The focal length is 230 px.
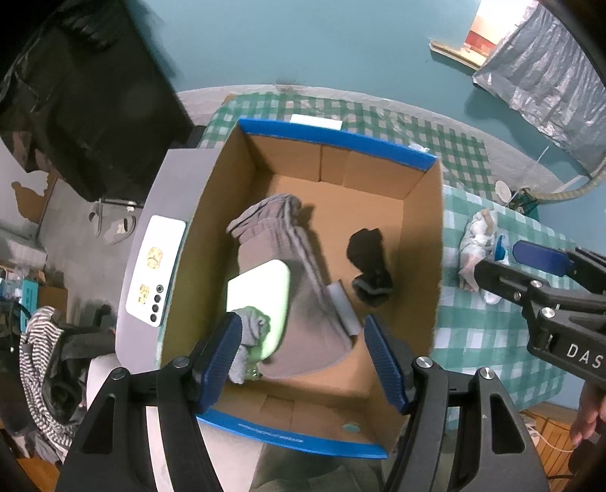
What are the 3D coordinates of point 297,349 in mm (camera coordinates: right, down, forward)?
(-4, 102, 236)

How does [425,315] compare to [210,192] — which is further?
[210,192]

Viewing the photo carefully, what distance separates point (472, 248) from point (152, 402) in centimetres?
35.8

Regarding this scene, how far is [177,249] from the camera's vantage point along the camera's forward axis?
29.9cm

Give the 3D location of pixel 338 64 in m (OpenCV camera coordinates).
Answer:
(0.129, -0.666, 0.601)

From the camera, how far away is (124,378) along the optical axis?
5.8 cm

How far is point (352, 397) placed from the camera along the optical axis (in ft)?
0.830

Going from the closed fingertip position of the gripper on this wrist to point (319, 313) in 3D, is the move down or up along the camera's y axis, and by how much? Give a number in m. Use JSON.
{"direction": "down", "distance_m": 0.029}

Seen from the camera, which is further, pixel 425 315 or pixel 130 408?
pixel 425 315

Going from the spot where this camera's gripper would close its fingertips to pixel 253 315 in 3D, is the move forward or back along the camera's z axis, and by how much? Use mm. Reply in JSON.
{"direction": "forward", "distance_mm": 80}

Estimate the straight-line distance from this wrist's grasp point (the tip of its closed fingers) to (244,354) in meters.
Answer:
0.101

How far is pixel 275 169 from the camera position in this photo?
12.12 inches

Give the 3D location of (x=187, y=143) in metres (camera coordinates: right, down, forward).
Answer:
(-0.562, -0.549, 0.951)

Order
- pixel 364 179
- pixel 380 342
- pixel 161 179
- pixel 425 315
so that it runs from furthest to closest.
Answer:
pixel 161 179
pixel 364 179
pixel 425 315
pixel 380 342

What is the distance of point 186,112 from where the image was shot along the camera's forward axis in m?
0.902

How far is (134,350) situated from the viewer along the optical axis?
270mm

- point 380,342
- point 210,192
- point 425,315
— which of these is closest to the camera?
point 380,342

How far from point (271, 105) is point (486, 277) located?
92.4cm

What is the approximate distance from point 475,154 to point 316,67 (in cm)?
71.3

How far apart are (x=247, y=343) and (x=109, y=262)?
1405mm

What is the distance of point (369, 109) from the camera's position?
2.397 ft

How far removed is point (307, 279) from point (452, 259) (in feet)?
0.719

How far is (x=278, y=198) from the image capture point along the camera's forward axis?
0.242 meters

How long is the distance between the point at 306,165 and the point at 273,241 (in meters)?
0.121

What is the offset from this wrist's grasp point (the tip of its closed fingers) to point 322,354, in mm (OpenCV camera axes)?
(23, 76, 111)

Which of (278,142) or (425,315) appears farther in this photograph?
(278,142)

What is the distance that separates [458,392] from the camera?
0.059 m
